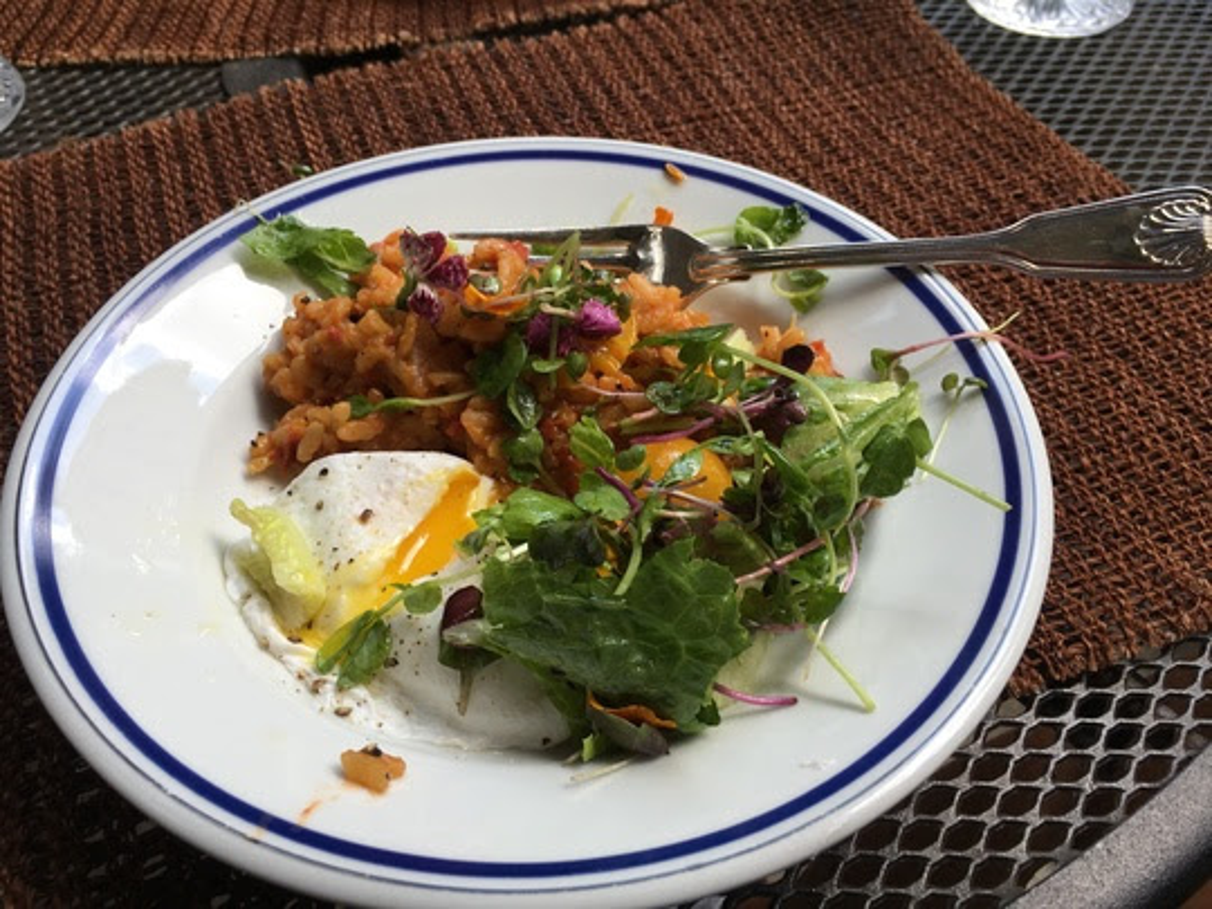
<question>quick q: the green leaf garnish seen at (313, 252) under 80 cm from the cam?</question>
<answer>Yes.</answer>
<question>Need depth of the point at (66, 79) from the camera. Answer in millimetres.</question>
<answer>~651 mm.</answer>
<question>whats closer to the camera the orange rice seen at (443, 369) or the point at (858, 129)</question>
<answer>The orange rice seen at (443, 369).</answer>
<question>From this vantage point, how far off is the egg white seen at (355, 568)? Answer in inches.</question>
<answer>~18.3 in.</answer>
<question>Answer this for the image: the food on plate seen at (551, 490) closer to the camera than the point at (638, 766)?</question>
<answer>No.</answer>
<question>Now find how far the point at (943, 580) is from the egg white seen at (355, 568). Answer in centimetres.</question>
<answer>~14.2 cm.</answer>
